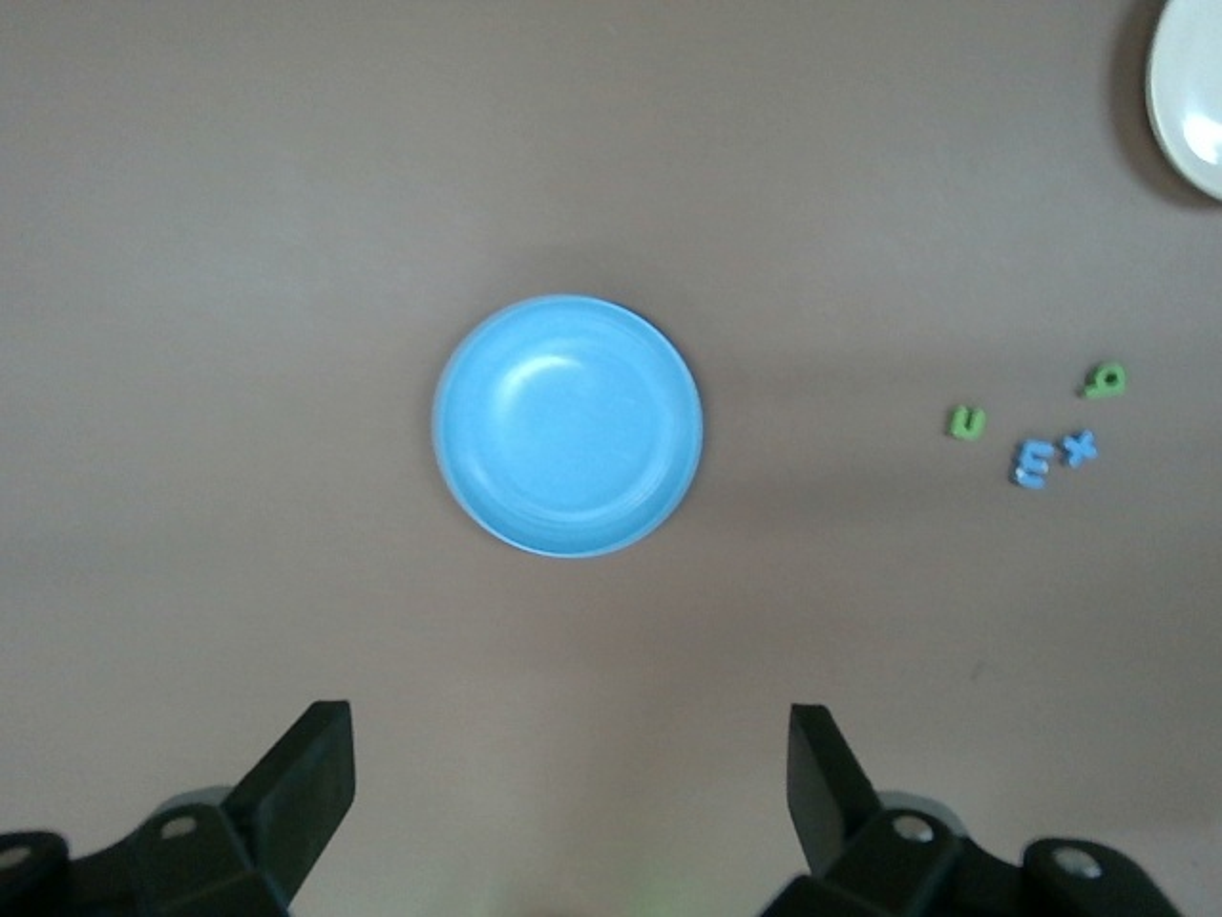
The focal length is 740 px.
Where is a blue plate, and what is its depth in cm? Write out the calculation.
Pixel: (566, 409)
Edges: (434, 426), (701, 426)
Size in the image = 701 - 434 = 267 px
Physical size ~ 20.2 cm
Distance from the camera = focal length * physical size / size in the image = 740 * 20.2 / 267 = 56.0 cm
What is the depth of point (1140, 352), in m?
0.595
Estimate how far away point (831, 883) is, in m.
0.088
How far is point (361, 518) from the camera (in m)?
0.594
